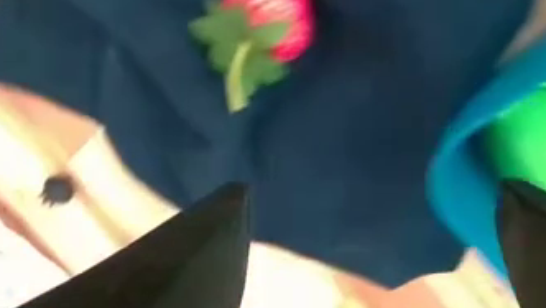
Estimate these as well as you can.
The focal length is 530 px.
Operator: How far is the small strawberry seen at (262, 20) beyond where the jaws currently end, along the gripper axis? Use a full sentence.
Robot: For the fingertips to be even with the small strawberry seen at (262, 20), the arm must advance 7.6 cm.
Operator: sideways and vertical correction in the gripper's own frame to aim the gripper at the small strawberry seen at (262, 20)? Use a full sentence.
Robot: To line the gripper up with the small strawberry seen at (262, 20) in its own frame, it should move 3.2 cm to the left and 2.2 cm up.
